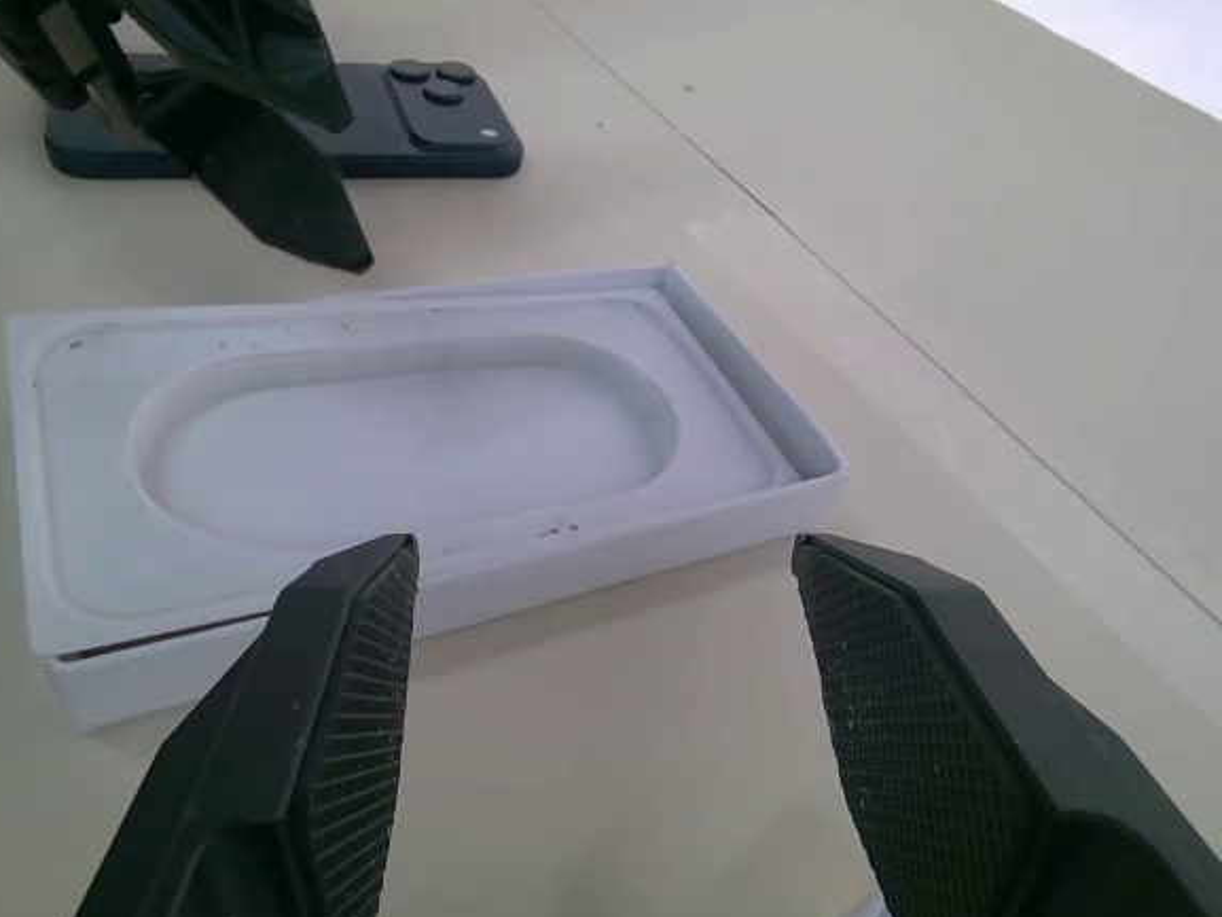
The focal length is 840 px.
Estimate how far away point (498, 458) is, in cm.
20.8
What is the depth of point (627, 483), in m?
0.21
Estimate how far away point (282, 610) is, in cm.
7.6
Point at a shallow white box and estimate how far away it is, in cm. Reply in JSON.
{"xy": [570, 433], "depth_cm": 21.9}
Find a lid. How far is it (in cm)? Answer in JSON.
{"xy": [1002, 829], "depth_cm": 6.0}
